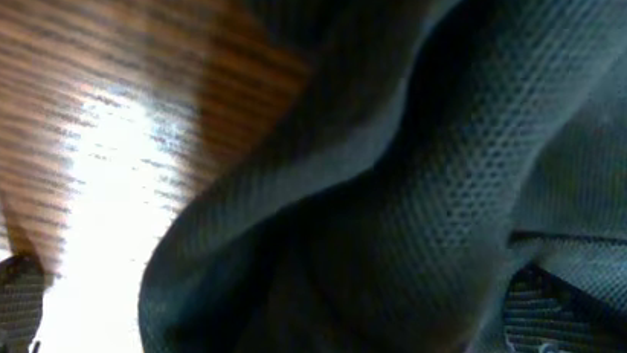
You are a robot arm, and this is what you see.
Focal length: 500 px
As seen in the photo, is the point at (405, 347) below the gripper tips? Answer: Yes.
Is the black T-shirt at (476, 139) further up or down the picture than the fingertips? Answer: In the picture, the black T-shirt at (476, 139) appears further up.
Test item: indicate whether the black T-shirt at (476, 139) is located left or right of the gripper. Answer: To bring the tool in line with the black T-shirt at (476, 139), nudge it right.
